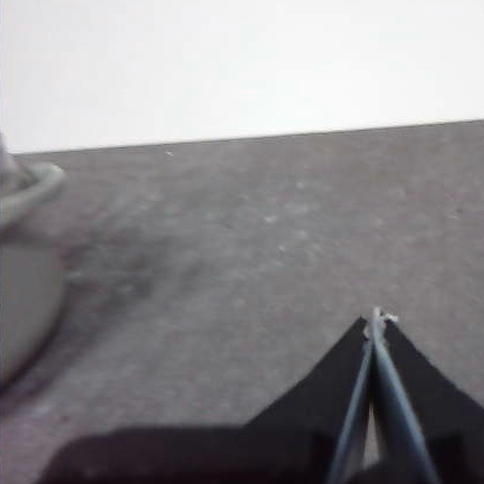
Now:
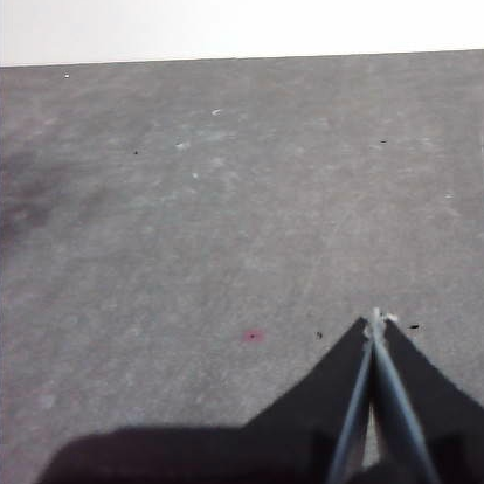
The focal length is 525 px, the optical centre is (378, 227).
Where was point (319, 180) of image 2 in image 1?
[397, 252]
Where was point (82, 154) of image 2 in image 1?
[182, 229]
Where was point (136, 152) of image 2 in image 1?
[229, 226]
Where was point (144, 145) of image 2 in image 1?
[236, 219]
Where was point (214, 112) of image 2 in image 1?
[300, 185]
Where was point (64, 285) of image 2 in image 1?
[164, 357]
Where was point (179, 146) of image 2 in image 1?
[267, 219]
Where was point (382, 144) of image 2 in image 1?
[459, 214]
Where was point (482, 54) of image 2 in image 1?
out of view
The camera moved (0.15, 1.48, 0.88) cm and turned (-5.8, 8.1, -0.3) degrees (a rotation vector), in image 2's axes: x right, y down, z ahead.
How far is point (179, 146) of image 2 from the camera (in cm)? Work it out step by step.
Match in image 1: (267, 219)
Lens distortion: small
With the camera's turn undone = (267, 219) rotated by (5.8, -8.1, 0.3) degrees = (186, 163)
Shift in y = 163 - 146 = 17 px
Pixels from centre = 163 - 227 = -64 px
Depth = (focal length × move down - pixels from centre × move ahead) / shift = (525 × 1.48 - (-64) × 0.88) / 17 = (777 - (-56.32)) / 17 = 833.32 / 17 = 49.0 cm
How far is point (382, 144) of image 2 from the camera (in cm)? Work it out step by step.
Match in image 1: (459, 214)
Lens distortion: small
With the camera's turn undone = (459, 214) rotated by (5.8, -8.1, 0.3) degrees = (385, 161)
Shift in y = 161 - 144 = 17 px
Pixels from centre = 161 - 227 = -66 px
Depth = (focal length × move down - pixels from centre × move ahead) / shift = (525 × 1.48 - (-66) × 0.88) / 17 = (777 - (-58.08)) / 17 = 835.08 / 17 = 49.1 cm
